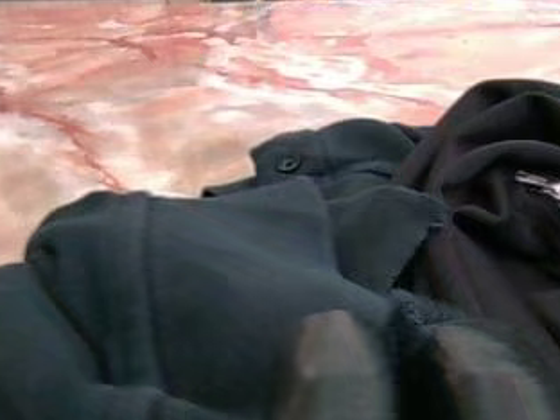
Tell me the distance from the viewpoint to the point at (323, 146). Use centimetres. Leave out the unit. 29.6
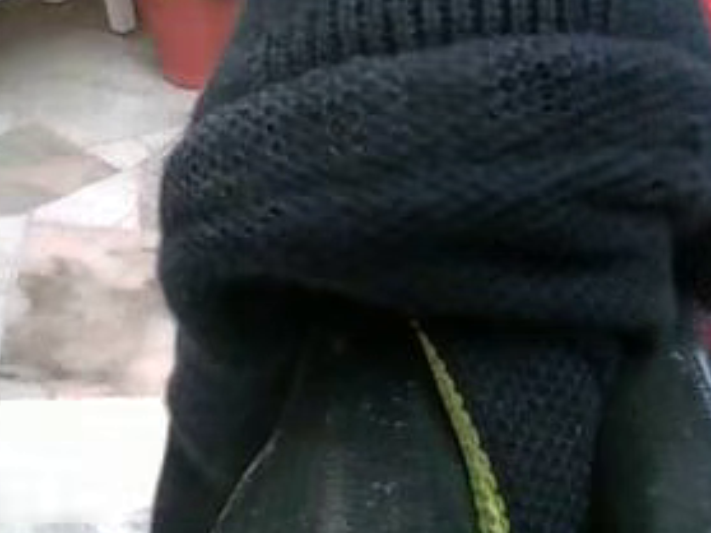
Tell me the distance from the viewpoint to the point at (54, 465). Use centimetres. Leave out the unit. 122.4
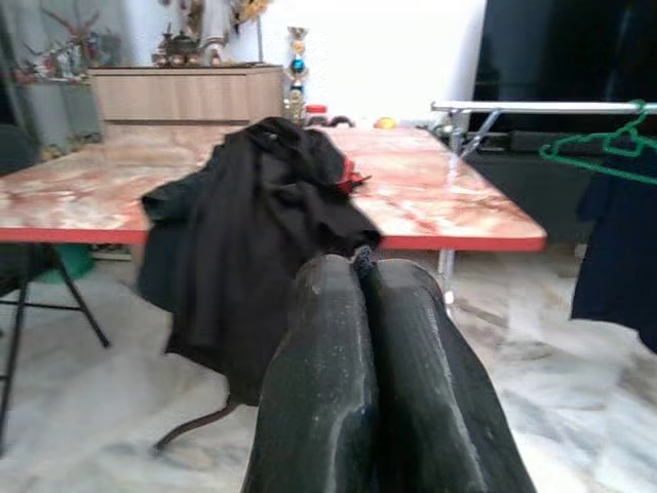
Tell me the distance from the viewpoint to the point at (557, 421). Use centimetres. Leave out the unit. 114.2
